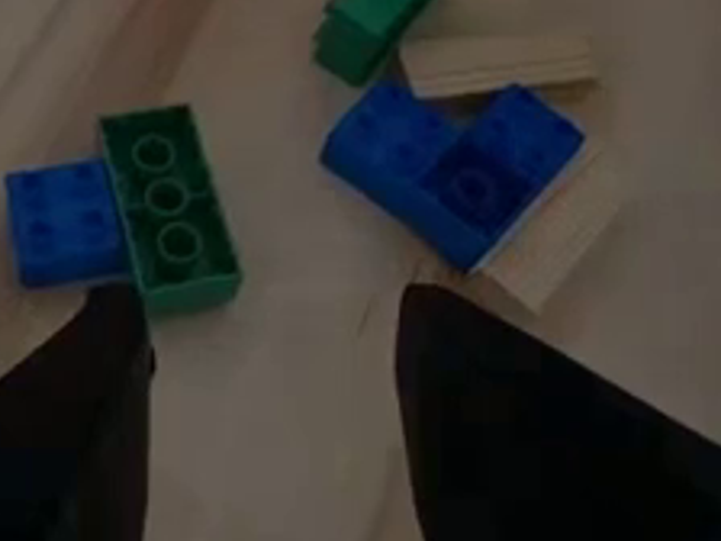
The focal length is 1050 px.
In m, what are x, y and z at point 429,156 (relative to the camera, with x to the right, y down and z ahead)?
(0.021, -0.038, 0.349)

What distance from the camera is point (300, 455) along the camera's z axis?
1.048 feet

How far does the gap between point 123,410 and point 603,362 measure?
0.959 ft

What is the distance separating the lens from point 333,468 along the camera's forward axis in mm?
320

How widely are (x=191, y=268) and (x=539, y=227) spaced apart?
117 mm

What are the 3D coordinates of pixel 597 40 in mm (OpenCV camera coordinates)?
(90, -90, 418)

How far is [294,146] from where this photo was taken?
1.193 ft

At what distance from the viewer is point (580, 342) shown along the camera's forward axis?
1.178ft

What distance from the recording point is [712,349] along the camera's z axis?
1.214 feet

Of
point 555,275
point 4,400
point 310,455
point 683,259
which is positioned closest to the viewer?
point 4,400

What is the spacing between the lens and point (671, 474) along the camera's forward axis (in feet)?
0.24

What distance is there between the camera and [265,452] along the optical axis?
0.32m

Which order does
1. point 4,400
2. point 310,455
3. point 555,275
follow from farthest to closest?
point 555,275 → point 310,455 → point 4,400

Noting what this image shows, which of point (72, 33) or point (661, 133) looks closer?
point (72, 33)

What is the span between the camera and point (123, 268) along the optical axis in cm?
31.8

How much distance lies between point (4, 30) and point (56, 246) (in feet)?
0.33

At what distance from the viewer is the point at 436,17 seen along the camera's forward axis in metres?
0.40

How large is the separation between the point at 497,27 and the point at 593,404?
344 mm

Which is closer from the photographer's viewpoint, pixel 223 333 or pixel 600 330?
pixel 223 333

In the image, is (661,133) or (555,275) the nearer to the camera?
(555,275)

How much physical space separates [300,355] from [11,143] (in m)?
0.12

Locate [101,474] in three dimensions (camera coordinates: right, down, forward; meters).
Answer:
(-0.019, 0.015, 0.075)

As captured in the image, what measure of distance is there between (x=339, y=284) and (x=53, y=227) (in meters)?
0.10
